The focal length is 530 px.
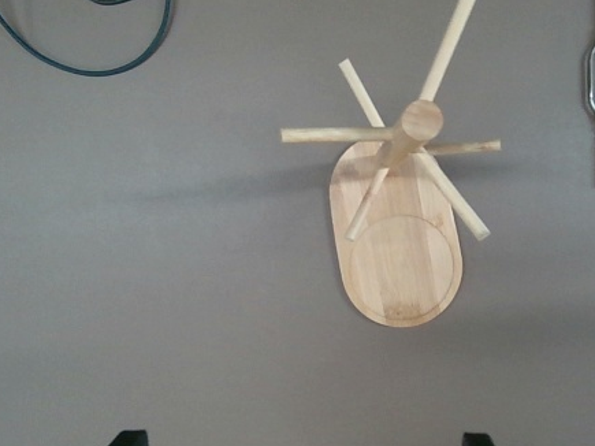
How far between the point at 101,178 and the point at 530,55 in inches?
19.92

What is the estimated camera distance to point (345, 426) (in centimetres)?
61.1

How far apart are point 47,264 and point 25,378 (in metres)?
0.139

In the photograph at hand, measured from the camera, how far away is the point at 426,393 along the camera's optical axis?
0.604 meters

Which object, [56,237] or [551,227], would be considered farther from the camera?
[56,237]

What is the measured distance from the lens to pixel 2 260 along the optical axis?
63.7cm

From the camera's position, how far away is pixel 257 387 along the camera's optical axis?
0.617 meters

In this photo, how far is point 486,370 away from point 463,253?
0.462ft

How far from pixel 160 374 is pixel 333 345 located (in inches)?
8.10

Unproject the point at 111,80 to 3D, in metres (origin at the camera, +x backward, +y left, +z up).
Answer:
(-0.627, 0.208, 0.160)

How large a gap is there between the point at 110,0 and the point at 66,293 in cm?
33.5

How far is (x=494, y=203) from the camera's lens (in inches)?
23.50

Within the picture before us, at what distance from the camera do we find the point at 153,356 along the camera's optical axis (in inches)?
24.63

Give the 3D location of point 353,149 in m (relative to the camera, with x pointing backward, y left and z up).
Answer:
(-0.596, -0.063, 0.081)

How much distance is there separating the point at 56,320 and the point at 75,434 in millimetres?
138

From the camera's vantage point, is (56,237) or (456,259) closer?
(456,259)

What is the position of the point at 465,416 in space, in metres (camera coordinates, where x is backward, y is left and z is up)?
(-0.601, -0.200, -0.230)

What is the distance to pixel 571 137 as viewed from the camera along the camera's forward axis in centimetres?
59.0

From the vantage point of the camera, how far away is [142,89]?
62.4 cm

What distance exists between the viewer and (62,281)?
0.632 m
